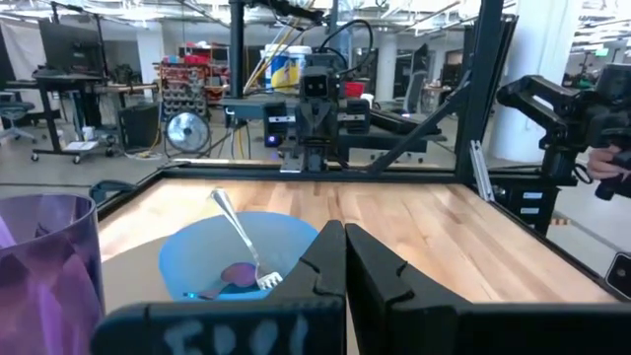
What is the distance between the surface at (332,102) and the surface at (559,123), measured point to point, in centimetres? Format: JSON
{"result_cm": 54.3}
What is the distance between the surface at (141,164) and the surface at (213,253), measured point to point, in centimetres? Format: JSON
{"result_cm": 279.4}
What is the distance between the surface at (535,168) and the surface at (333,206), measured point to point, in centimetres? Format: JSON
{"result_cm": 56.1}
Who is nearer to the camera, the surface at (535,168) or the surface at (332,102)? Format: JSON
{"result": "surface at (332,102)"}
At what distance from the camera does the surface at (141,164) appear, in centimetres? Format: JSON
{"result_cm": 276.0}
